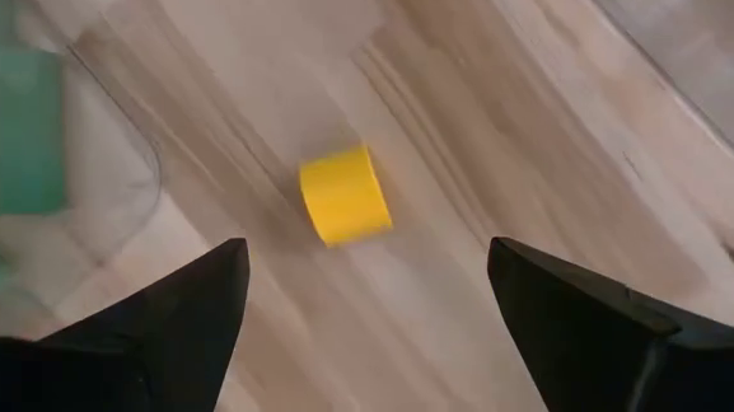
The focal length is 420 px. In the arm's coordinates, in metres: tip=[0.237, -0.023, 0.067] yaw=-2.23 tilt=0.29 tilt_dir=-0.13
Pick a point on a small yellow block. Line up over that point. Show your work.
Small yellow block: pixel (346, 196)
Where the gripper would land: (384, 214)
Offset right in the image ≈ -0.015 m
Offset up in the image ≈ 0.008 m
Image right, in the arm's axes = (cos(yaw), sin(yaw)) = (cos(-2.23), sin(-2.23)) = (-0.612, -0.790)
Image up, in the arm's axes = (-sin(yaw), cos(yaw)) = (0.790, -0.612)
Move = offset right × image right + offset up × image up = -0.015 × (-0.612, -0.790) + 0.008 × (0.790, -0.612) = (0.015, 0.007) m
New position = tip + move = (0.237, -0.023) + (0.015, 0.007) = (0.252, -0.016) m
Length of the move = √(0.015² + 0.007²) = 0.017 m
Already lined up (within 0.02 m)? 0.017 < 0.02, so yes
